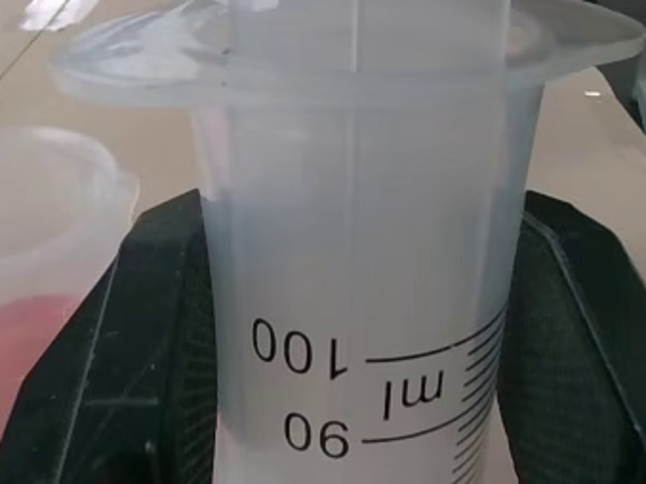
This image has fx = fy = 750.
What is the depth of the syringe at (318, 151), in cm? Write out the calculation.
Real size: about 4.9 cm
Edge pixels: (55, 66), (521, 217)
Size in pixels = sqrt((521 - 55)^2 + (217 - 66)^2) = 490 px
Distance from the camera = focal length * real size / size in pixels = 750 * 4.9 / 490 = 7.5 cm
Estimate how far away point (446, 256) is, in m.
0.07
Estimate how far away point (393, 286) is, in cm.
7.4
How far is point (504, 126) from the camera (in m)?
0.07
